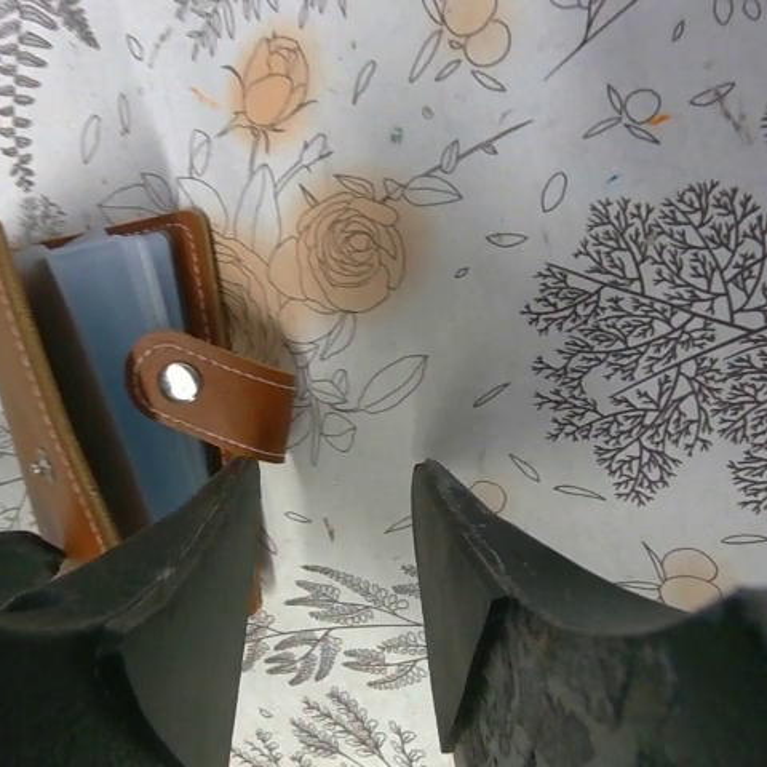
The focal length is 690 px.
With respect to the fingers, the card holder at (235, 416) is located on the left.
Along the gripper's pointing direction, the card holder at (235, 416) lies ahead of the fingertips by 1.1 centimetres.
